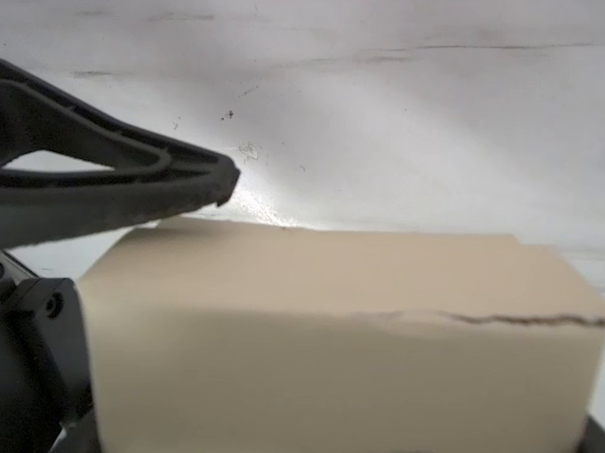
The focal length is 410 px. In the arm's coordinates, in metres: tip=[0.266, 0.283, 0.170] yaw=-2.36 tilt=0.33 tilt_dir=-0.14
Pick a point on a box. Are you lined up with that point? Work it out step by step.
Box: pixel (349, 379)
Spot straight below the gripper: (322, 408)
Error right in the image ≈ 0.008 m
Error up in the image ≈ 0.024 m
Image right, in the arm's axes = (cos(yaw), sin(yaw)) = (cos(-2.36), sin(-2.36)) = (-0.710, -0.704)
Image up, in the arm's axes = (-sin(yaw), cos(yaw)) = (0.704, -0.710)
Move = error right × image right + error up × image up = 0.008 × (-0.710, -0.704) + 0.024 × (0.704, -0.710) = (0.011, -0.023) m
Goal = tip + move = (0.266, 0.283) + (0.011, -0.023) = (0.277, 0.260) m
Length of the move = √(0.011² + (-0.023)²) = 0.025 m
Lined up (within 0.02 m)? 0.025 ≥ 0.02, so no
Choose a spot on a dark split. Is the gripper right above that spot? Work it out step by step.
Dark split: pixel (524, 318)
Spot straight below the gripper: (322, 408)
Error right in the image ≈ 0.036 m
Error up in the image ≈ 0.035 m
Image right, in the arm's axes = (cos(yaw), sin(yaw)) = (cos(-2.36), sin(-2.36)) = (-0.710, -0.704)
Image up, in the arm's axes = (-sin(yaw), cos(yaw)) = (0.704, -0.710)
Move = error right × image right + error up × image up = 0.036 × (-0.710, -0.704) + 0.035 × (0.704, -0.710) = (-0.001, -0.050) m
Goal = tip + move = (0.266, 0.283) + (-0.001, -0.050) = (0.265, 0.233) m
Length of the move = √((-0.001)² + (-0.050)²) = 0.050 m
Lined up (within 0.02 m)? 0.050 ≥ 0.02, so no
